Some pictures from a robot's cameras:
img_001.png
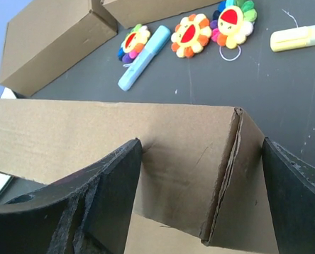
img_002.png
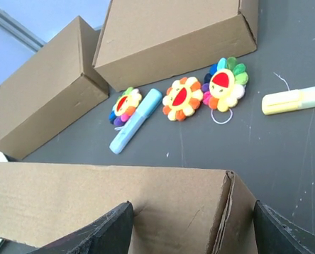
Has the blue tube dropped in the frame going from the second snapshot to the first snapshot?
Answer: No
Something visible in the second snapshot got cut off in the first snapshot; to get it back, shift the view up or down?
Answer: Up
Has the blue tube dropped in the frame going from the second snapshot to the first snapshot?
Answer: No
